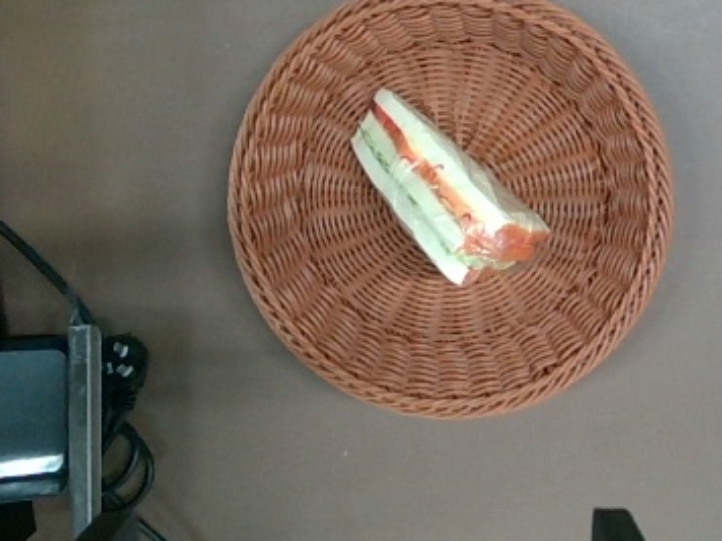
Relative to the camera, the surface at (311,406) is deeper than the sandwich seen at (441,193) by 0.159 meters.
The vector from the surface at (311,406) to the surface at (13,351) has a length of 0.207 meters.
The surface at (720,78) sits 0.517 meters from the camera.
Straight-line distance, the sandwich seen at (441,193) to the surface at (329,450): 0.257 meters.
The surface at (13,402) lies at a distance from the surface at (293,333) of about 0.194 meters.
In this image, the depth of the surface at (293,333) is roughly 0.551 meters.
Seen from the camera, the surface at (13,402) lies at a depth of 0.577 meters.
